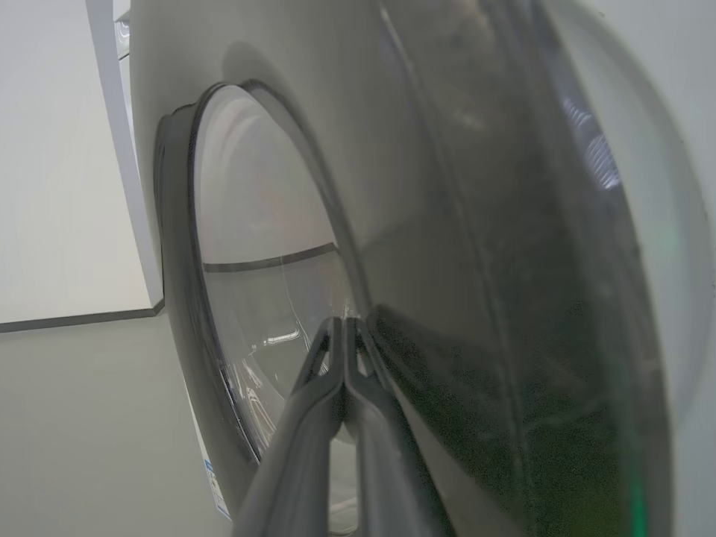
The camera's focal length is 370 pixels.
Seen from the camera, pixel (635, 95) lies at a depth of 6.0 in.
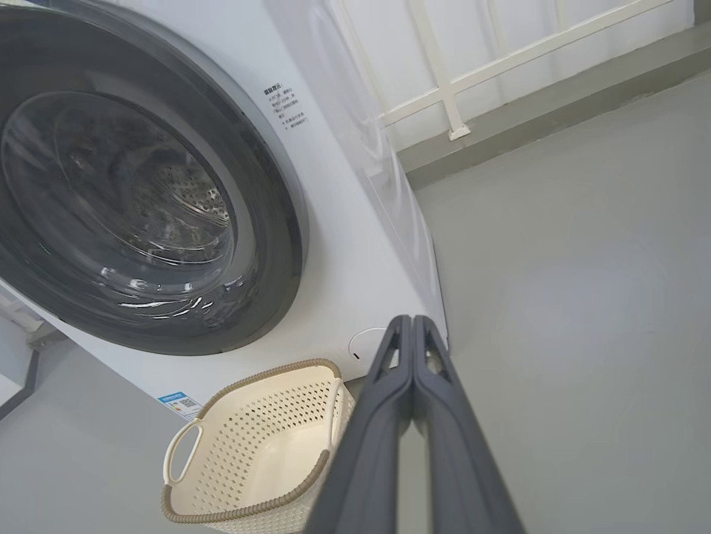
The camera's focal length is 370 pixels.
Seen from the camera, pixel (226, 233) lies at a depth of 20.5 in.
